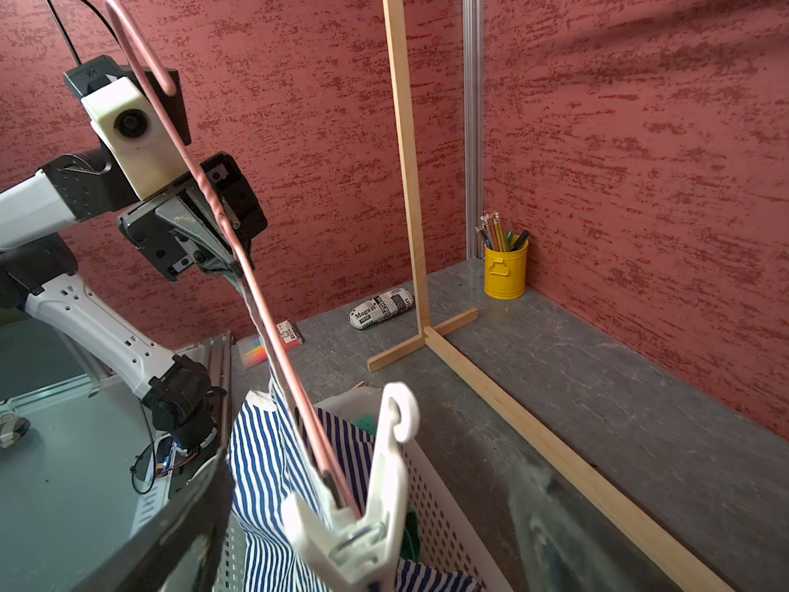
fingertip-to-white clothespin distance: 17 mm
